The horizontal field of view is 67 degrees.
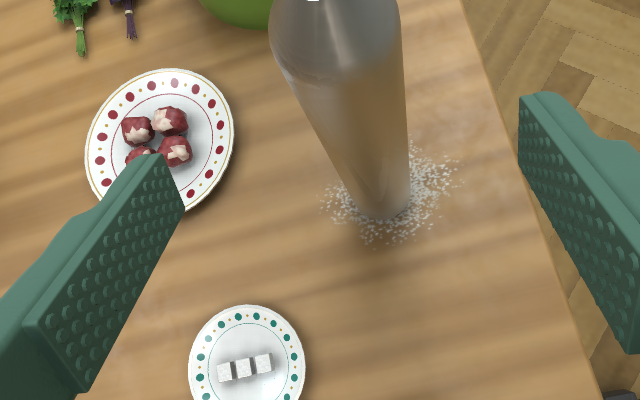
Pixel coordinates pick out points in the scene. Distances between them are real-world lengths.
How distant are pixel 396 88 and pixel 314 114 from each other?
44 millimetres

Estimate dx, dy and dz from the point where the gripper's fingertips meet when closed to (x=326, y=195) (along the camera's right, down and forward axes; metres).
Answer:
(0.002, 0.008, 0.362)

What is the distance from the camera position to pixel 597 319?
125.1 centimetres

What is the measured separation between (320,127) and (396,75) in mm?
54

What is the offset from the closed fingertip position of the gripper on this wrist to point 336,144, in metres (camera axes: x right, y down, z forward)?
(0.005, -0.020, 0.139)

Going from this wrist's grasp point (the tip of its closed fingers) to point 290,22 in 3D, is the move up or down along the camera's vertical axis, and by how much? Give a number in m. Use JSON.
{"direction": "up", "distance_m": 0.059}

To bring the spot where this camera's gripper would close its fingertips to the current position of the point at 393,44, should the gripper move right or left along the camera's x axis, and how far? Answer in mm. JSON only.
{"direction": "right", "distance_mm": 27}

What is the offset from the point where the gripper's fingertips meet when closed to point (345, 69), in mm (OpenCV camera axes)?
(6, -42, 55)

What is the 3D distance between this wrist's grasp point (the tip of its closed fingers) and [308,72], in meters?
0.07

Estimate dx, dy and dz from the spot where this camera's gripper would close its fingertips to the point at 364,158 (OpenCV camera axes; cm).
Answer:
(2.3, -1.4, 15.7)

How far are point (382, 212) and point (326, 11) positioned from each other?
0.950 feet

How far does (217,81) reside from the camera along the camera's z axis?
56.8 centimetres

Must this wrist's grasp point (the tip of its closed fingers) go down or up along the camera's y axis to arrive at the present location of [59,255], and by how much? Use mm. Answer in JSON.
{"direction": "down", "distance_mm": 25}

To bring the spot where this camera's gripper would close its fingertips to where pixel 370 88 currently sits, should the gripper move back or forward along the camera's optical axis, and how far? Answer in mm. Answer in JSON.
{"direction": "forward", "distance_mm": 74}

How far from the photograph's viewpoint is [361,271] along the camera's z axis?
482 millimetres

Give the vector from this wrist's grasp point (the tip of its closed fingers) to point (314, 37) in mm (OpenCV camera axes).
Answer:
(-7, -52, 46)

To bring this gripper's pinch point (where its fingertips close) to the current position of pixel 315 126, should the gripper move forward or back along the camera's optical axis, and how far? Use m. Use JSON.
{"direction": "forward", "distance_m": 0.129}

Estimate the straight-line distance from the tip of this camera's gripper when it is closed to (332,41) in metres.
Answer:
0.07

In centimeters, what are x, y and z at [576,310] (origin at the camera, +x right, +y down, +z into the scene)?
(67.4, 29.1, 126.6)

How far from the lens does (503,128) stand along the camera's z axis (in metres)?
0.49
